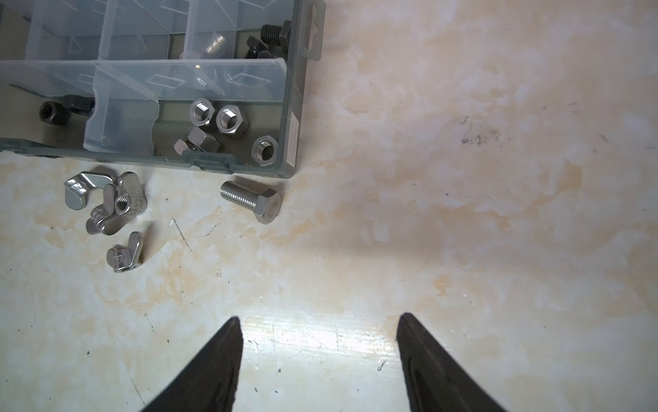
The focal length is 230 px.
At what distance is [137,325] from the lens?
21.6 cm

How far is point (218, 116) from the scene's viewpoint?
20.0 centimetres

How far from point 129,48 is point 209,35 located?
75 mm

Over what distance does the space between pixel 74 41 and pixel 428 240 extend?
0.410 m

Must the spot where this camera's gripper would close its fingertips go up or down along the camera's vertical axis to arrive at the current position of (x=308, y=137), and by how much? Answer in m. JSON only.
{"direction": "up", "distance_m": 0.102}

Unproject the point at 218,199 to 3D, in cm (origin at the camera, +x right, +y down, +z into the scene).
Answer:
(-9.6, -0.1, 21.2)

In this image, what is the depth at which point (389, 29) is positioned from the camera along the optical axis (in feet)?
0.647

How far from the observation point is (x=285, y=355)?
0.623ft

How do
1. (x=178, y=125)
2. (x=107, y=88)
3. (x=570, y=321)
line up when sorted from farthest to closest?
(x=178, y=125), (x=107, y=88), (x=570, y=321)

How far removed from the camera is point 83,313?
0.746 ft

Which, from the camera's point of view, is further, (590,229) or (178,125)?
(178,125)

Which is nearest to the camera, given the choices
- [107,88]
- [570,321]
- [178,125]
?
[570,321]

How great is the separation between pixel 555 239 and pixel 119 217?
1.165 feet

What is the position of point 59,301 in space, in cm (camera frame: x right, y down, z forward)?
(-26.7, 9.5, 23.4)

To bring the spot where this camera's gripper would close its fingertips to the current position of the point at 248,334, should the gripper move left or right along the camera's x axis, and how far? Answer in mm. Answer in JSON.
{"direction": "left", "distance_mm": 63}

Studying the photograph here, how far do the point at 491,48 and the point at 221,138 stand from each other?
237 mm

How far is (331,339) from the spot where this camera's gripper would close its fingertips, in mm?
104

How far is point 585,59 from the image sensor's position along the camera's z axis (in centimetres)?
17.1

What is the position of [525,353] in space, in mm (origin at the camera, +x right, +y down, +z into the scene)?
(142, 99, 161)

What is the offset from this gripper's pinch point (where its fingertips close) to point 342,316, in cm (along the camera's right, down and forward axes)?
(1.5, 3.5, 9.0)

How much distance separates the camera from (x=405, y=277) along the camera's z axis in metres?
0.179

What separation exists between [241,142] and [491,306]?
234 mm

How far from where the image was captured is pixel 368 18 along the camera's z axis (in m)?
0.201

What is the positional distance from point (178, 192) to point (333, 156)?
0.150m

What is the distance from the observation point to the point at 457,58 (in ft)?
0.610
